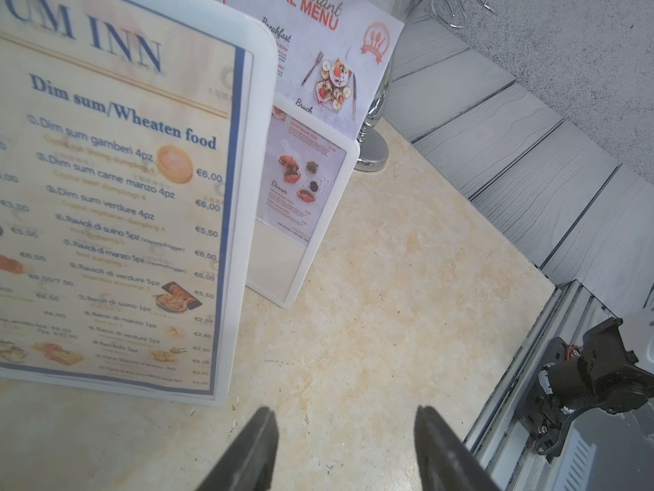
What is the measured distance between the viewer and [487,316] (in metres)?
0.47

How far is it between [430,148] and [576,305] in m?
0.48

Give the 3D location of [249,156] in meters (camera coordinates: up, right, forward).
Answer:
(0.044, -0.041, 0.151)

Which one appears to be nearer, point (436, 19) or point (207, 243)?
point (207, 243)

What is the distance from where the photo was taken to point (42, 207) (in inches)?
6.54

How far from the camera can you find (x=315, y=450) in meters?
0.28

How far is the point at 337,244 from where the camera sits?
455mm

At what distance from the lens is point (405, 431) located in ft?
1.05

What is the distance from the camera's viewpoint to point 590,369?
34.2 centimetres

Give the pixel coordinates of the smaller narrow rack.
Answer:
(320, 238)

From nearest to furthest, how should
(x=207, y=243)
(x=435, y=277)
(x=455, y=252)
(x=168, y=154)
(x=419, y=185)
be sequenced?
(x=168, y=154), (x=207, y=243), (x=435, y=277), (x=455, y=252), (x=419, y=185)

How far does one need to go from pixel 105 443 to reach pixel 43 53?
27.7 centimetres

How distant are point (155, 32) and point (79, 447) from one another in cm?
30.5

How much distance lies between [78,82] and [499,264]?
25.55 inches

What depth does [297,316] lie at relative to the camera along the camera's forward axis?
1.190ft

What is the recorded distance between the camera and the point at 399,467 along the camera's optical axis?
296 millimetres

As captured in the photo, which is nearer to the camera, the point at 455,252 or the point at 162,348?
the point at 162,348

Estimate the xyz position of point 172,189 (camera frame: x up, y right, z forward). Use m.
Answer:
(0.029, -0.087, 0.161)
